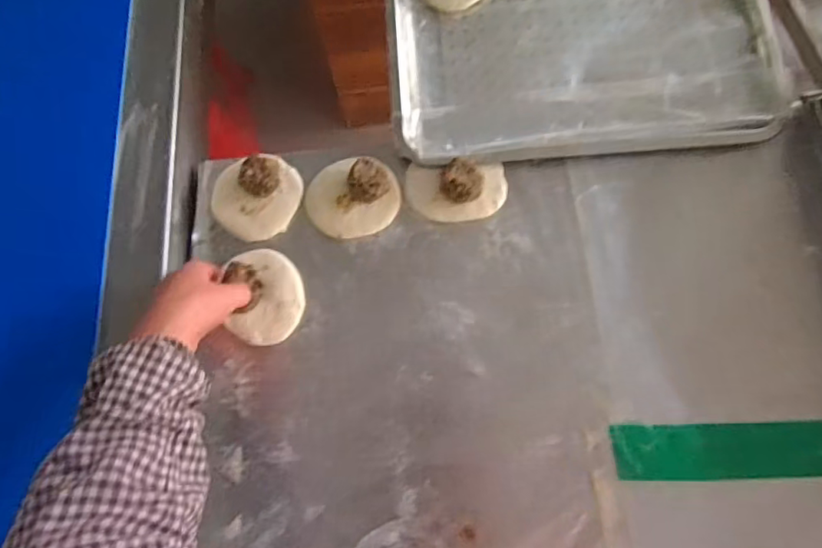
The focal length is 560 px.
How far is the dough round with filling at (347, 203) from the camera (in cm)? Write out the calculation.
Opposite edges: (304, 198), (402, 198)
Actual size ≈ 9.7 cm
Size in pixels = 402 - 304 = 98 px
Distance from the camera = focal length * actual size / size in pixels = 560 * 9.7 / 98 = 55.4 cm
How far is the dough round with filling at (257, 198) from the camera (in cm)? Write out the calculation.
Opposite edges: (210, 198), (302, 198)
Actual size ≈ 9.3 cm
Size in pixels = 302 - 210 = 92 px
Distance from the camera = focal length * actual size / size in pixels = 560 * 9.3 / 92 = 56.6 cm
